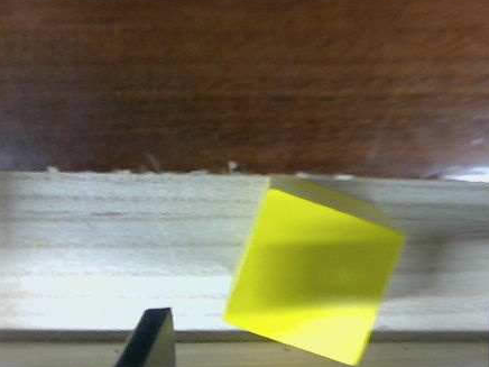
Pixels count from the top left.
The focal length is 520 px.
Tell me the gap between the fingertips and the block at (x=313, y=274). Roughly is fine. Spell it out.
Twenty-nine millimetres.
